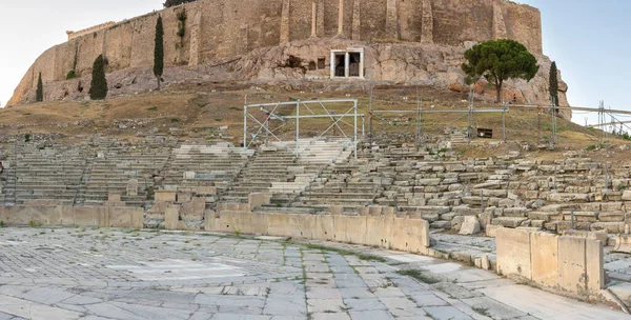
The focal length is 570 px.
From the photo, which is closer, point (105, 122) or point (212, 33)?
point (105, 122)

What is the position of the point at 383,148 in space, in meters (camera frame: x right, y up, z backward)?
(2.58, 0.42, -21.62)

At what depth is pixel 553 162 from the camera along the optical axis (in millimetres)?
15469

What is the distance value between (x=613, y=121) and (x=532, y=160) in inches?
238

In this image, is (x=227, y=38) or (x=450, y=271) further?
(x=227, y=38)

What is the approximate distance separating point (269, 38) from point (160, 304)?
4823cm

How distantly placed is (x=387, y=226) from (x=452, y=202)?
382 centimetres

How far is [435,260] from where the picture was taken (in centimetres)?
881

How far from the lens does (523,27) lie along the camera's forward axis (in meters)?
56.0

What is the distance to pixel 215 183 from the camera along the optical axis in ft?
62.1

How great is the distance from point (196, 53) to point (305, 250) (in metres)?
47.0

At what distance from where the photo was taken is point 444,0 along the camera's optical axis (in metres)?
53.0

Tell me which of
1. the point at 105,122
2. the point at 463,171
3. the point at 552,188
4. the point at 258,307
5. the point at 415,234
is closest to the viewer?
the point at 258,307

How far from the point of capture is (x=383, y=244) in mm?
10797

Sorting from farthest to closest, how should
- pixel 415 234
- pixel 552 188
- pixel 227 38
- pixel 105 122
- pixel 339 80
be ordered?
pixel 227 38 > pixel 339 80 > pixel 105 122 > pixel 552 188 > pixel 415 234

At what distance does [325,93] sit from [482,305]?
3462cm

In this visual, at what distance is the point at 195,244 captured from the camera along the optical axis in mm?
11359

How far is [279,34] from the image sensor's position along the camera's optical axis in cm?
5156

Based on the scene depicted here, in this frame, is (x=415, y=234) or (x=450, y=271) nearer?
(x=450, y=271)

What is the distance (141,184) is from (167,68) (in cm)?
3625

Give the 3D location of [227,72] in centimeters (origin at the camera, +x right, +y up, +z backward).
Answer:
(-780, 780, -5059)

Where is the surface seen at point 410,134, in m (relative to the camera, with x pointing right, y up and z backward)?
(4.62, 1.25, -27.66)

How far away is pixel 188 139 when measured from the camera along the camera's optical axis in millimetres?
28609
